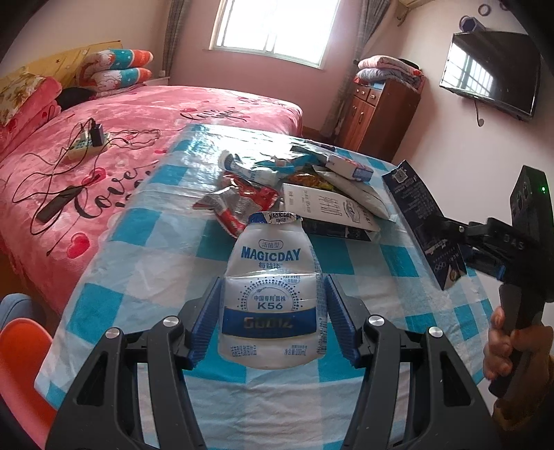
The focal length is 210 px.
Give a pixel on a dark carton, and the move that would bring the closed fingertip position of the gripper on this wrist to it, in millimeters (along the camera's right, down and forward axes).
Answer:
(420, 219), offset (141, -41, 38)

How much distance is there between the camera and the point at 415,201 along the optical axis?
17.3 centimetres

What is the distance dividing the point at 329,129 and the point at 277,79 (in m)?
0.888

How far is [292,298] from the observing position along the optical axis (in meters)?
0.102

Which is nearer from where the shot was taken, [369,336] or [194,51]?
[369,336]

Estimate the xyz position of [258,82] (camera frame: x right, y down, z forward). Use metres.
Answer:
(-0.185, -1.740, 2.156)

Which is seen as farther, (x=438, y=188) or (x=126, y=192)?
(x=438, y=188)

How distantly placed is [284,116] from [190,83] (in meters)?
2.089

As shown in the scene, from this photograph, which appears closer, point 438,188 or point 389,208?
point 389,208

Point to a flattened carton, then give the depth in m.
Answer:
(329,207), 0.251 m

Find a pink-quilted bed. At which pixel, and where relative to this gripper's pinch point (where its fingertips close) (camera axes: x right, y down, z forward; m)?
[114,138], offset (-0.562, -0.342, 0.414)

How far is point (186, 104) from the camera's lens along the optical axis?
3.029 feet

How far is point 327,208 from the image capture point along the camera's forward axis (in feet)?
0.815

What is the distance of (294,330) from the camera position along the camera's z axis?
0.094 metres

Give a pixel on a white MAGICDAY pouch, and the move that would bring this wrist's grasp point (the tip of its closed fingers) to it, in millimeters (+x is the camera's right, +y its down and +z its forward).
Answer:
(271, 294), offset (-1, 0, -28)

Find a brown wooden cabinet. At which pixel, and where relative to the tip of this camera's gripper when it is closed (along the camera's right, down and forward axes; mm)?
(377, 114), offset (758, -845, 1127)

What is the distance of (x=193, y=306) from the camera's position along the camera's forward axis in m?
0.086

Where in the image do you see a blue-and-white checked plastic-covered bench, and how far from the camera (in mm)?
(145,256), 180 mm

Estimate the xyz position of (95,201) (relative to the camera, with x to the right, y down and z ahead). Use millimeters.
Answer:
(-379, -51, 331)

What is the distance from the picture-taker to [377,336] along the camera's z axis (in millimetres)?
65

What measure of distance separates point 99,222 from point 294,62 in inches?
101.77

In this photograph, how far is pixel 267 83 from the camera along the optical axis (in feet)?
7.052

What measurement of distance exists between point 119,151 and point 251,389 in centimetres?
68.4
